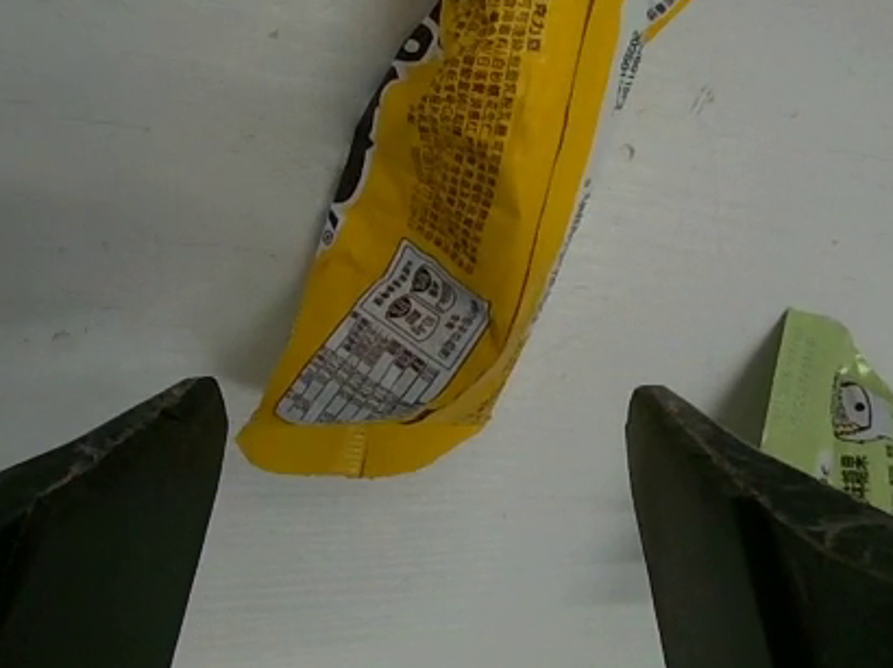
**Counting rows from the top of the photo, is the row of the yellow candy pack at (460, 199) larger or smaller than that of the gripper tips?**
smaller

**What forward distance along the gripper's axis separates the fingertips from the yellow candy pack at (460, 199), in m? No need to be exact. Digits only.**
0.03

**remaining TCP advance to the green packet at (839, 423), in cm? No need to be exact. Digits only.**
4

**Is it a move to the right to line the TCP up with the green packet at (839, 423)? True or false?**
true

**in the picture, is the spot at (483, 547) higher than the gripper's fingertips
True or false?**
false

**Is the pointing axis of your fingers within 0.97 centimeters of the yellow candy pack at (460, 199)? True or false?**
false

